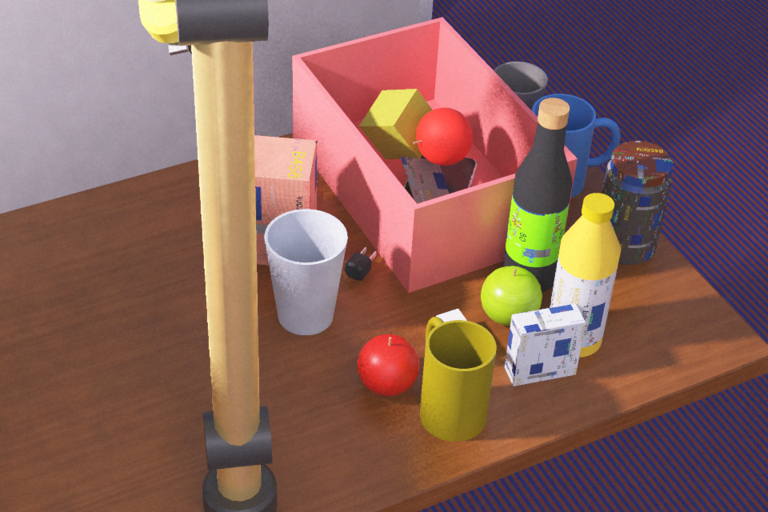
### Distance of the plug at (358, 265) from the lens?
around 1.54 meters

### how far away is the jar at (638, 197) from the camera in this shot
around 1.52 meters

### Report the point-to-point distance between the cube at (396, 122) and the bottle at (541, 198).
around 0.23 meters

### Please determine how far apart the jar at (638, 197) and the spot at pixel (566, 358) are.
around 0.20 meters

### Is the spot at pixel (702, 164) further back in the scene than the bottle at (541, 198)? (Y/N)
Y

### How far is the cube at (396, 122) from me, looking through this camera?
around 1.60 meters

